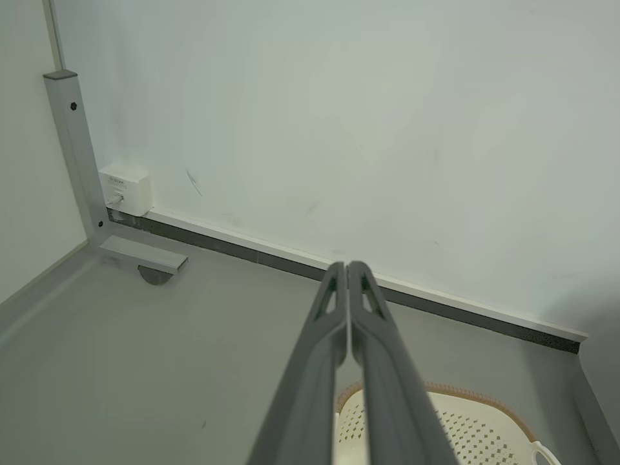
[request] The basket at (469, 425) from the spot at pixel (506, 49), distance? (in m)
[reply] Roughly 0.584 meters in a straight line.
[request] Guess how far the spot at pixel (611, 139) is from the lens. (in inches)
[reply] It's about 18.7 inches away.
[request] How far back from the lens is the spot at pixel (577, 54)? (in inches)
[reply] Roughly 17.0 inches from the viewpoint.
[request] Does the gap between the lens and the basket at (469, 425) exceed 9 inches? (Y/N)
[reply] Y
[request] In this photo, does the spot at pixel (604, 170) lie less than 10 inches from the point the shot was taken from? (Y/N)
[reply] N
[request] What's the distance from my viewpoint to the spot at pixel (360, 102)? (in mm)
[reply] Somewhere near 549 millimeters.
